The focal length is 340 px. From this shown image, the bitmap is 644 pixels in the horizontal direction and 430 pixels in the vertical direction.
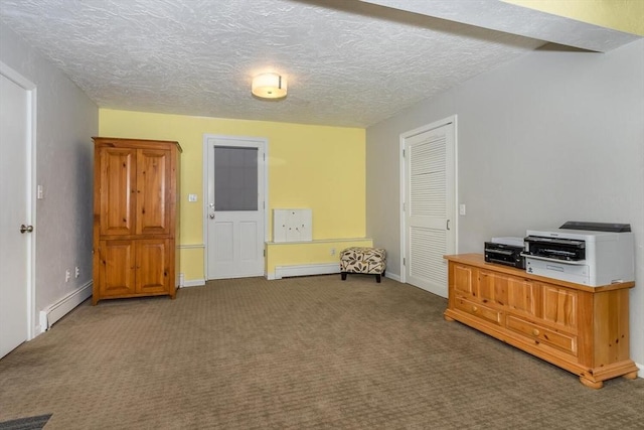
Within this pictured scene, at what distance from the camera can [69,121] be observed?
11.6 ft

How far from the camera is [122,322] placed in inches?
125

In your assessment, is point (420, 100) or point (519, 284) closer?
point (519, 284)

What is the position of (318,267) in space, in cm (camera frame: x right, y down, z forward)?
(-5, 81, 527)

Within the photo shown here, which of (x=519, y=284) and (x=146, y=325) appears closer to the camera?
(x=519, y=284)

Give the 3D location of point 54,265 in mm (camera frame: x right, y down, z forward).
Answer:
(-2534, 477, 3211)

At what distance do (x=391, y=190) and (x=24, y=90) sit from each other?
414cm

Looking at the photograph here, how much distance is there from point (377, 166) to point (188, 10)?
143 inches

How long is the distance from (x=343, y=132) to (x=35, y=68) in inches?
156

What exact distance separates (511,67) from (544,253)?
71.4 inches

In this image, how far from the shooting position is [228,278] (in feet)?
16.6

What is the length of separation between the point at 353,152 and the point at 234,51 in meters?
3.16

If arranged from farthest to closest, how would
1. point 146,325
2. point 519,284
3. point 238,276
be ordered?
point 238,276 > point 146,325 > point 519,284

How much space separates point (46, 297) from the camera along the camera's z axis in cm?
304

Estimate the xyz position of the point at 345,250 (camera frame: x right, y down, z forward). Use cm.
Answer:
(35, 52, 503)

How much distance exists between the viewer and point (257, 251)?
17.2 feet

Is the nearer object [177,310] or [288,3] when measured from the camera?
[288,3]

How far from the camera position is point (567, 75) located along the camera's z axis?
8.57 ft

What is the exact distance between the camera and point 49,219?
123 inches

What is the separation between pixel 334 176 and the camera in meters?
5.66

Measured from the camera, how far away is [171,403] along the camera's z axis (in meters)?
1.86

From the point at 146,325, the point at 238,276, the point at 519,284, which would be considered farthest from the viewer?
the point at 238,276

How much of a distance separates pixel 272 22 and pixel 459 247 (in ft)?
9.32
